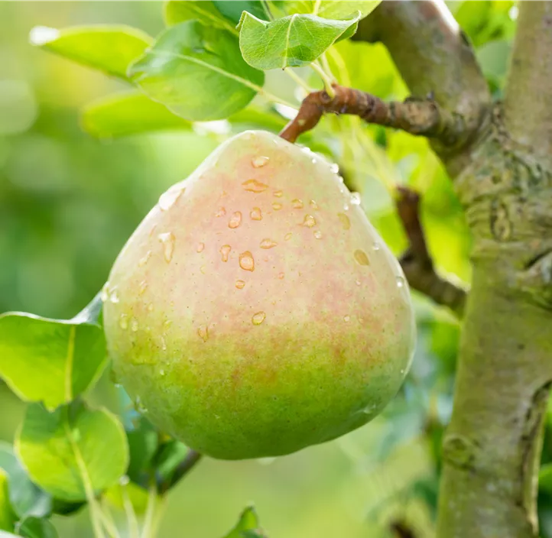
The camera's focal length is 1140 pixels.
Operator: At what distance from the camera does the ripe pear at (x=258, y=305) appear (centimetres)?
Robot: 28.8 centimetres
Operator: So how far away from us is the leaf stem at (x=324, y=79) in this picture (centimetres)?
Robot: 31.0 centimetres
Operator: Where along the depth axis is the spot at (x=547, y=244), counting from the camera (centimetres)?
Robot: 34.2 centimetres
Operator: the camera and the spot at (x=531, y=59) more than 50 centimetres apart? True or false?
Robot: false
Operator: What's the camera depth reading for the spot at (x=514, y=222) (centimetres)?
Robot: 34.5 centimetres
